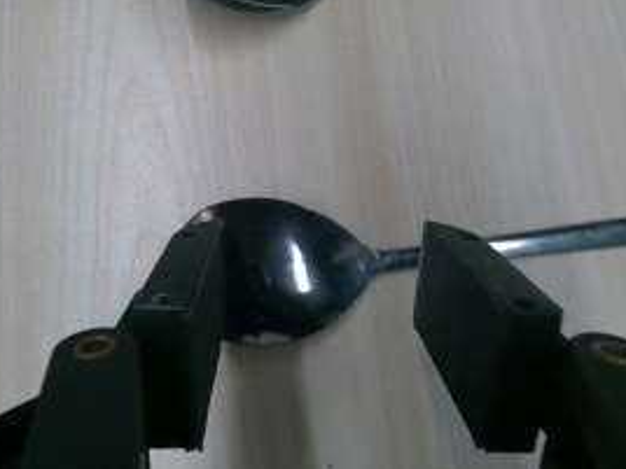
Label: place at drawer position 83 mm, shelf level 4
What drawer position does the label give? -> The label gives a drawer position of 83 mm.
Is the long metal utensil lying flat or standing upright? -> It is lying flat on the surface.
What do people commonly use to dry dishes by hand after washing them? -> A dish towel
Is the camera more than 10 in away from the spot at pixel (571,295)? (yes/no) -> No.
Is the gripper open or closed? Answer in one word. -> Open
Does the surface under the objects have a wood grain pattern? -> Yes, the surface has a light wood grain pattern.
